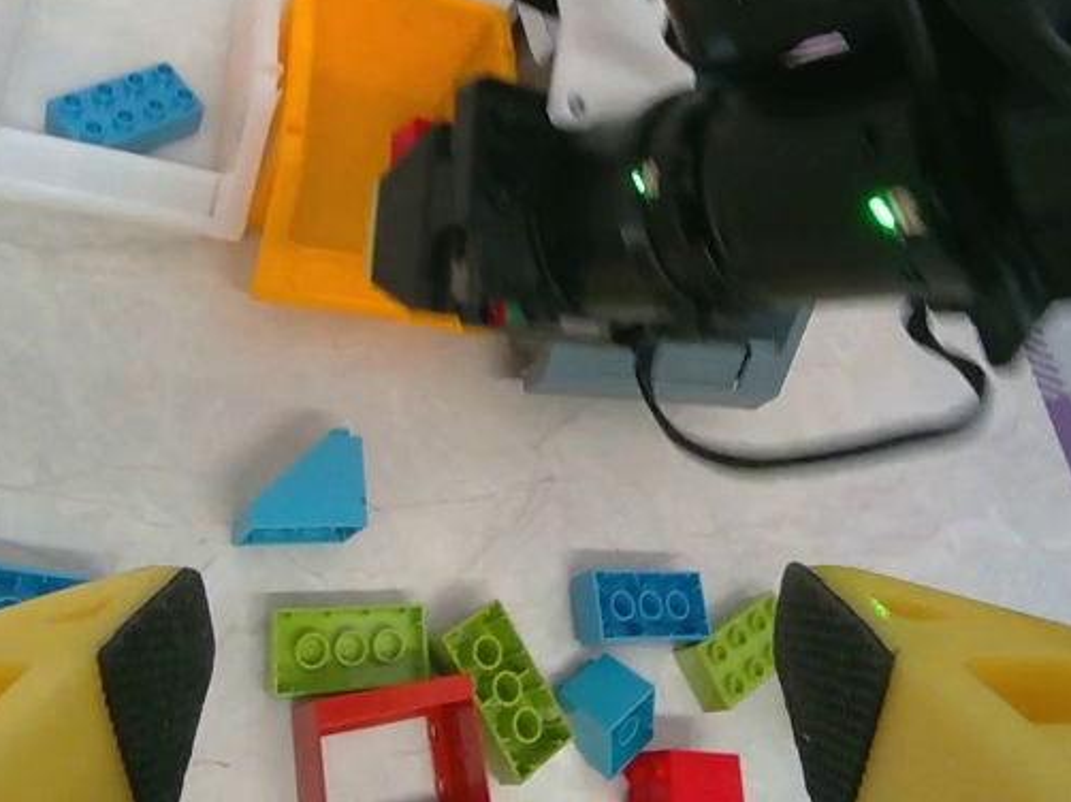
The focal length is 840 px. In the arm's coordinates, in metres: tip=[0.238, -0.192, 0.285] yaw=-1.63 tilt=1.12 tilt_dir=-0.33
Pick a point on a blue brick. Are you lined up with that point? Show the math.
Blue brick: at (624, 606)
Going straight down, the gripper lands at: (120, 777)
Gap right in the image ≈ 0.203 m
Gap up in the image ≈ 0.074 m
Image right, in the arm's axes = (cos(yaw), sin(yaw)) = (cos(-1.63), sin(-1.63)) = (-0.059, -0.998)
Image up, in the arm's axes = (-sin(yaw), cos(yaw)) = (0.998, -0.059)
Move = gap right * image right + gap up * image up = 0.203 * (-0.059, -0.998) + 0.074 * (0.998, -0.059) = (0.062, -0.207) m
Target = tip + move = (0.238, -0.192) + (0.062, -0.207) = (0.300, -0.399) m
Distance to move = sqrt(0.062^2 + (-0.207)^2) = 0.216 m
Lined up (within 0.02 m)? 0.216 >= 0.02, so no
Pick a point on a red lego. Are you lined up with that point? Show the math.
Red lego: at (444, 698)
Going straight down, the gripper lands at: (120, 777)
Gap right in the image ≈ 0.107 m
Gap up in the image ≈ 0.028 m
Image right, in the arm's axes = (cos(yaw), sin(yaw)) = (cos(-1.63), sin(-1.63)) = (-0.059, -0.998)
Image up, in the arm's axes = (-sin(yaw), cos(yaw)) = (0.998, -0.059)
Move = gap right * image right + gap up * image up = 0.107 * (-0.059, -0.998) + 0.028 * (0.998, -0.059) = (0.022, -0.108) m
Target = tip + move = (0.238, -0.192) + (0.022, -0.108) = (0.260, -0.300) m
Distance to move = sqrt(0.022^2 + (-0.108)^2) = 0.110 m
Lined up (within 0.02 m)? 0.110 >= 0.02, so no
